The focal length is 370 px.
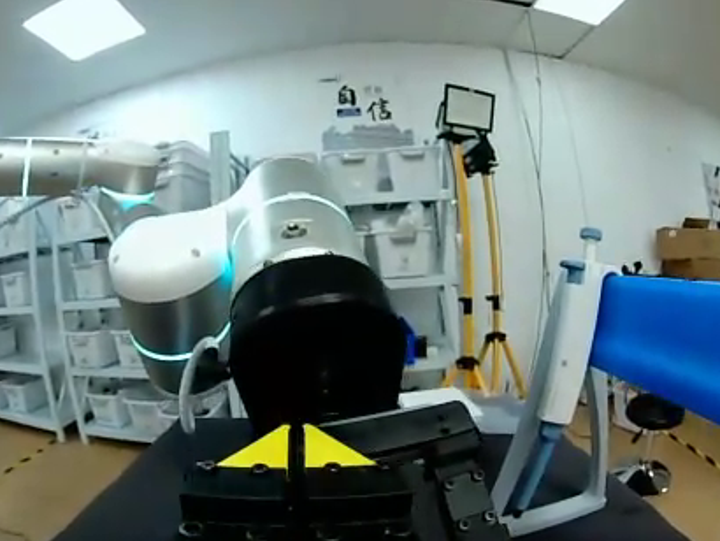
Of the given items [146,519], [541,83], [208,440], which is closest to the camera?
[146,519]

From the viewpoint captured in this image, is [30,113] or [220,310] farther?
[30,113]

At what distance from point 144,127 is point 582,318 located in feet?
9.40

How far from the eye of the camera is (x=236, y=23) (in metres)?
1.90

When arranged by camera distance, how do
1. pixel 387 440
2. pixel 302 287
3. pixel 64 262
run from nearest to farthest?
pixel 302 287 → pixel 387 440 → pixel 64 262

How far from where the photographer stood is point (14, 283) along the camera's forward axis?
167.8cm

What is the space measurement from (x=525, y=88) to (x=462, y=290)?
1.81 m

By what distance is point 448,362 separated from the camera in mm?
1804

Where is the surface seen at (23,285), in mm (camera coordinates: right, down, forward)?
(-2191, 59, 1696)

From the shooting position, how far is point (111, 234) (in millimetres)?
488

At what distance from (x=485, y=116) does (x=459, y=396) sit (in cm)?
150.5

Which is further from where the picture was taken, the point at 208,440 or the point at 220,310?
the point at 208,440

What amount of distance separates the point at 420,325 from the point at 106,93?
3.00 meters

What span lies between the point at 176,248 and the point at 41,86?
3.04 metres

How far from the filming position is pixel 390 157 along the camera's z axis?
1827 mm

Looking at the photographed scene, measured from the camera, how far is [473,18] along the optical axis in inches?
79.83

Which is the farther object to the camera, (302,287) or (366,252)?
(366,252)

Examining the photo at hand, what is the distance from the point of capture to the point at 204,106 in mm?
2278

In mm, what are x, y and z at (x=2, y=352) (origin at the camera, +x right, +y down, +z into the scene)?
(-2810, 616, 1863)

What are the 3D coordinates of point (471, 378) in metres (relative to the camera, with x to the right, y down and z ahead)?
(0.562, 0.516, 1.718)

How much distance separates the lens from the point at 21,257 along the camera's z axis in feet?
6.96

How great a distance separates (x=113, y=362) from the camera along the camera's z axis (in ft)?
6.07

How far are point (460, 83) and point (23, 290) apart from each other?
3.36 m
